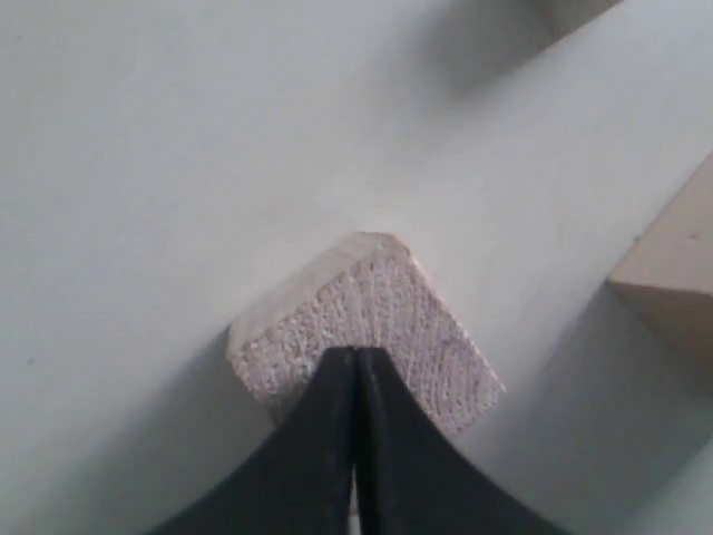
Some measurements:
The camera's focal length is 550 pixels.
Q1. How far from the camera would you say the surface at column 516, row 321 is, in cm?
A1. Roughly 19.0 cm.

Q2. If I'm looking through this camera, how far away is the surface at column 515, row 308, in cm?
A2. About 19.0 cm from the camera.

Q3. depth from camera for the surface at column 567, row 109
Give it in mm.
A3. Approximately 192 mm.

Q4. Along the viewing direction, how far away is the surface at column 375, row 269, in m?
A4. 0.127 m or so.

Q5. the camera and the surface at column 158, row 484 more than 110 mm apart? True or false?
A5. true

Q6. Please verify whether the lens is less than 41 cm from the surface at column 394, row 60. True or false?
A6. true

